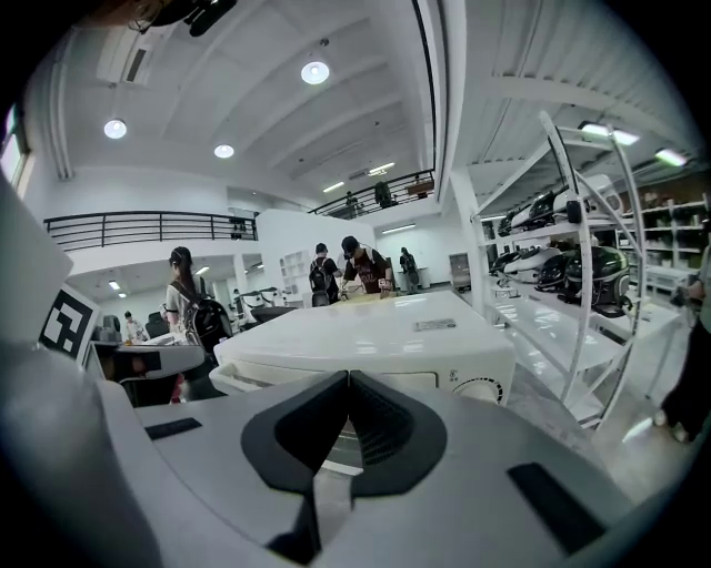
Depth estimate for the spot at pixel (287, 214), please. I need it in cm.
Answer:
approx. 436.9 centimetres
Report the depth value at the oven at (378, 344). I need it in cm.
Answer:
approx. 16.8 centimetres
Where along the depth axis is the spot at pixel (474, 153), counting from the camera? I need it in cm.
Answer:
approx. 196.1 centimetres
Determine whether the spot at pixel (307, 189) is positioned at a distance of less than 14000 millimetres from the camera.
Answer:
yes
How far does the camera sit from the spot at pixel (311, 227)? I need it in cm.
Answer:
approx. 416.6 centimetres
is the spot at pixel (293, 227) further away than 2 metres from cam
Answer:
yes
